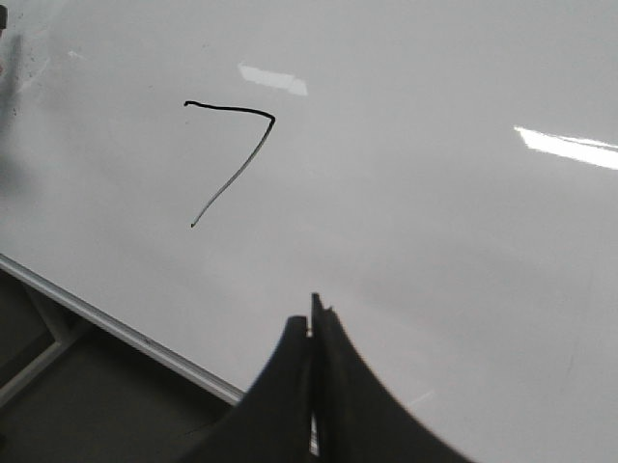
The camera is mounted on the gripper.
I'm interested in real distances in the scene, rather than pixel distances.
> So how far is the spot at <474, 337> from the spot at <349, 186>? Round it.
Approx. 15 cm.
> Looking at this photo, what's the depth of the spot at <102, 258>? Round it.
Approx. 52 cm.
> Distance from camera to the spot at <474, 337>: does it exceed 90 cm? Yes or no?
No.
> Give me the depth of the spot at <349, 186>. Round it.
Approx. 38 cm.
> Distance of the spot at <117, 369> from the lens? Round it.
Approx. 124 cm.
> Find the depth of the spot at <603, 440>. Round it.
Approx. 32 cm.
